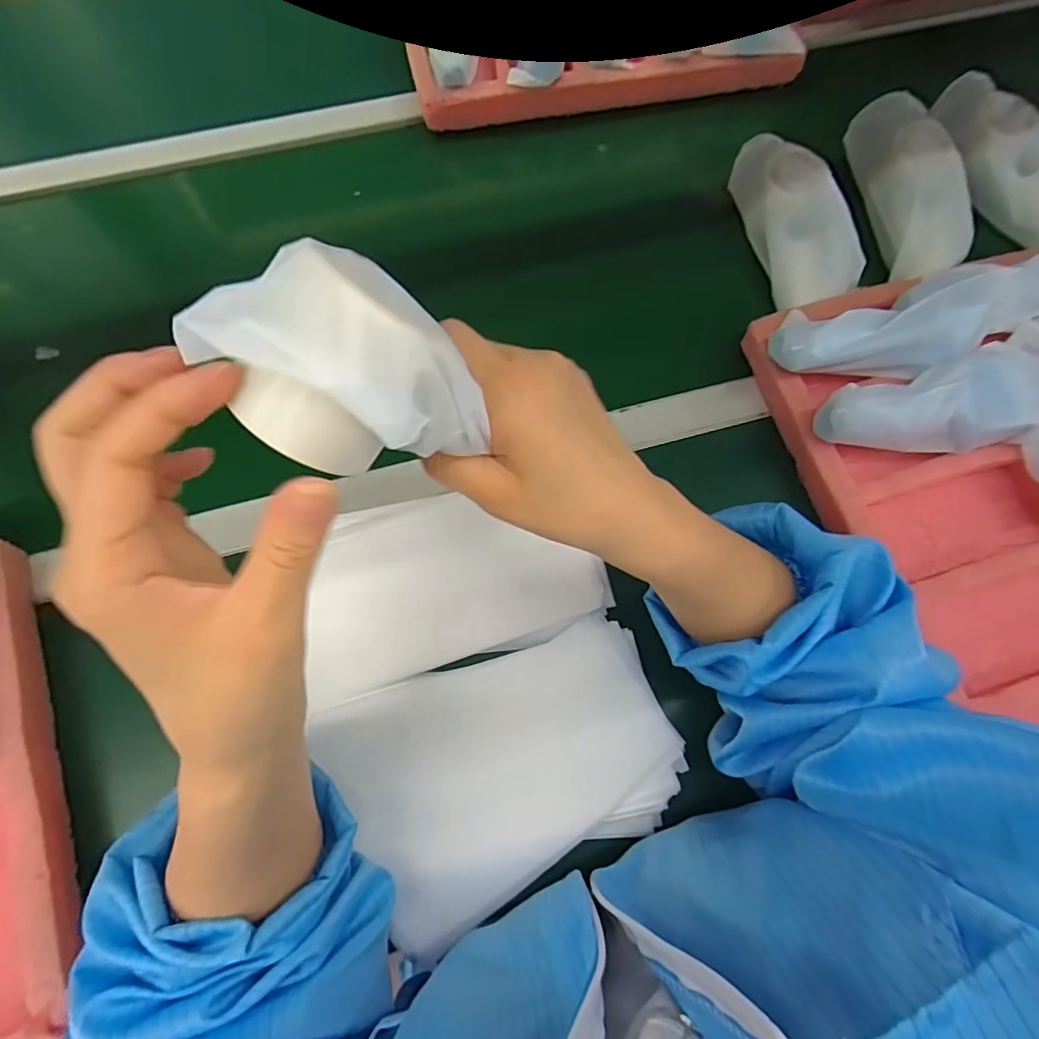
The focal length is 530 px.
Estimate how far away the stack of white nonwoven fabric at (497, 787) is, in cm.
37.5
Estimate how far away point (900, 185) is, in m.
0.50
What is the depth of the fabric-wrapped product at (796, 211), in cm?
51.0
